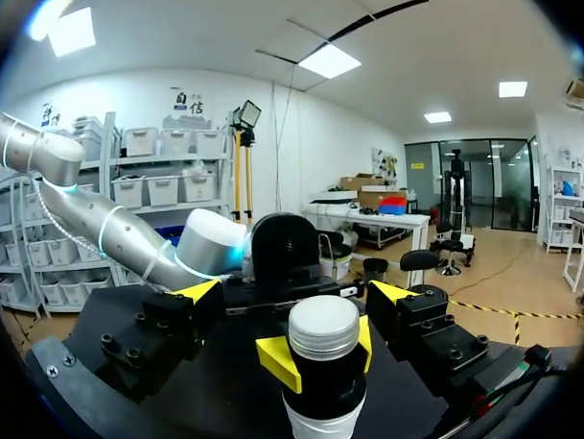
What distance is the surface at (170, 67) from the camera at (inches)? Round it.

Its depth is about 58 in.

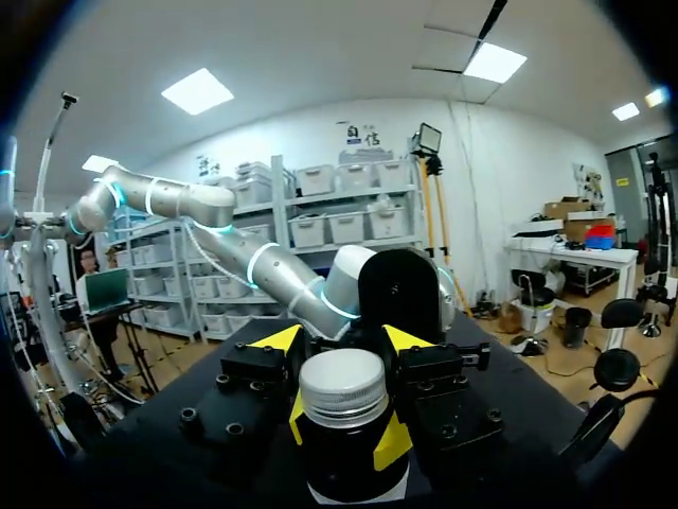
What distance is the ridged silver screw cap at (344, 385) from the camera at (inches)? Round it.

Its depth is about 3 in.

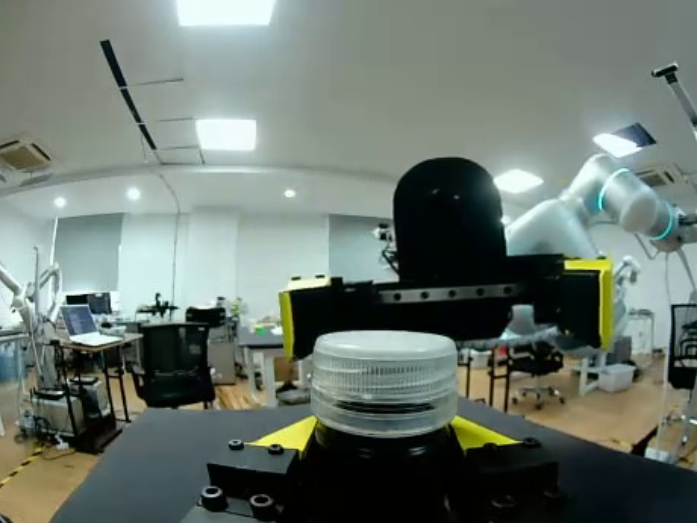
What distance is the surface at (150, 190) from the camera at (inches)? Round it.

Its depth is about 104 in.

